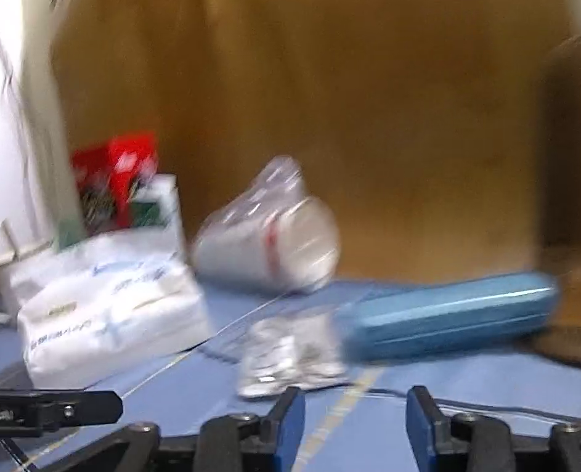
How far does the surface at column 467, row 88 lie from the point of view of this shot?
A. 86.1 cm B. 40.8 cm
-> B
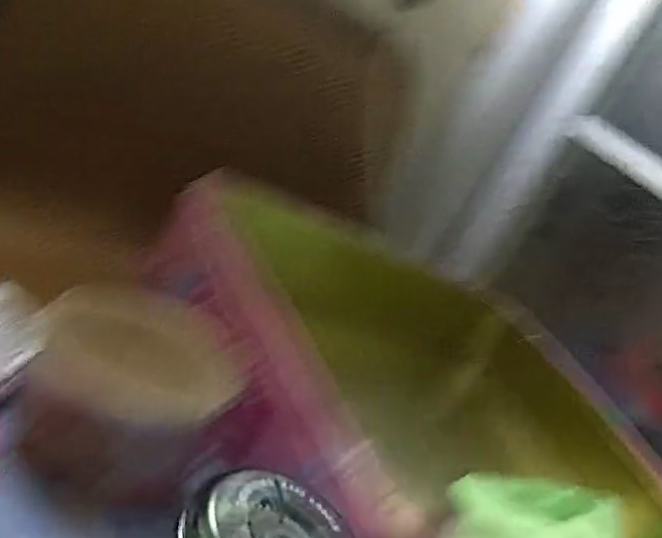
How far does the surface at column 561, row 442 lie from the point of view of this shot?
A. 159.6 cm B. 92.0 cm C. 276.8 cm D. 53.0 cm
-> D
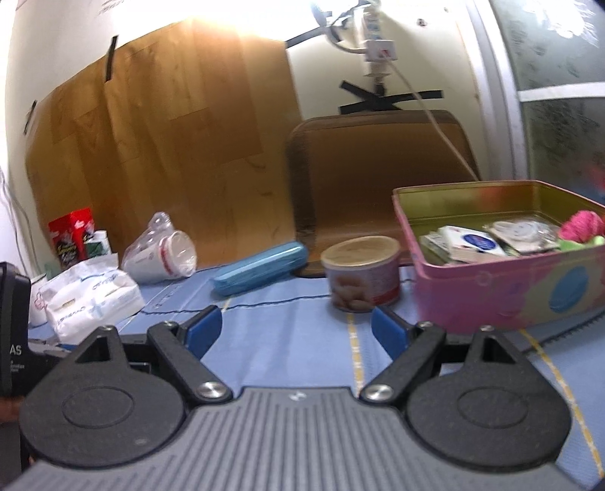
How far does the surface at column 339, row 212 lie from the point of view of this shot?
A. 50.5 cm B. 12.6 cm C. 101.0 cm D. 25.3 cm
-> A
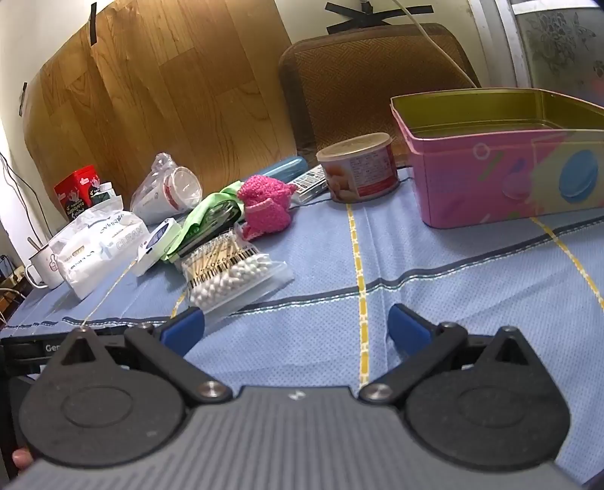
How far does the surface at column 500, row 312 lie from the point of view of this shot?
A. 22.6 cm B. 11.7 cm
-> B
